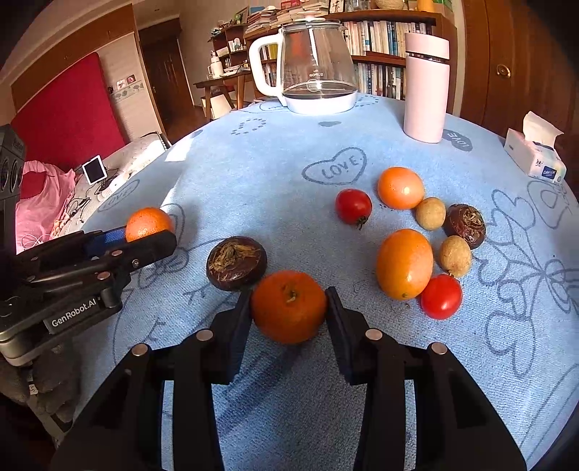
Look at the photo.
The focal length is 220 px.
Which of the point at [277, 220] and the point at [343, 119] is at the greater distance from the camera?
the point at [343, 119]
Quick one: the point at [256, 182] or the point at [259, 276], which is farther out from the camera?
the point at [256, 182]
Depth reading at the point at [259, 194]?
21 centimeters
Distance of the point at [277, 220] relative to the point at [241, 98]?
202 centimeters
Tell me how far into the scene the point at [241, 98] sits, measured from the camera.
171 centimeters
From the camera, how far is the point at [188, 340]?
7 centimeters
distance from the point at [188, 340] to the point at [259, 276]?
8 centimeters
